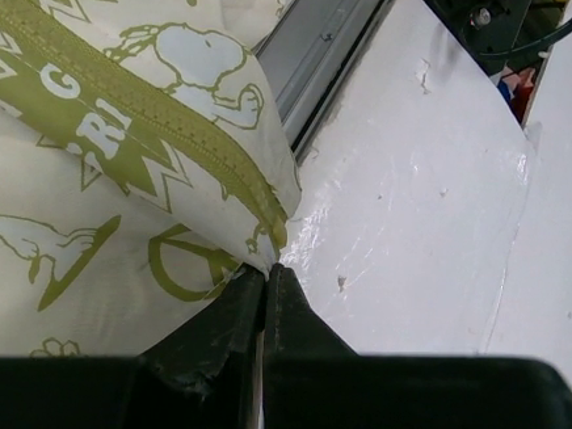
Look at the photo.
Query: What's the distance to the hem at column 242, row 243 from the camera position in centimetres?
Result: about 14.9 cm
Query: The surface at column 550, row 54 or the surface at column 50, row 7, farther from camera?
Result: the surface at column 550, row 54
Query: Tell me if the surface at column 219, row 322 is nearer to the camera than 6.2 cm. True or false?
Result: false
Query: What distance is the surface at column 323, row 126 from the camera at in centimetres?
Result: about 24.3 cm
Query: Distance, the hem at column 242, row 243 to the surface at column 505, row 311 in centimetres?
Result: about 20.5 cm
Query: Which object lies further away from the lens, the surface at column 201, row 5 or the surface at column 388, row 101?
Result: the surface at column 388, row 101
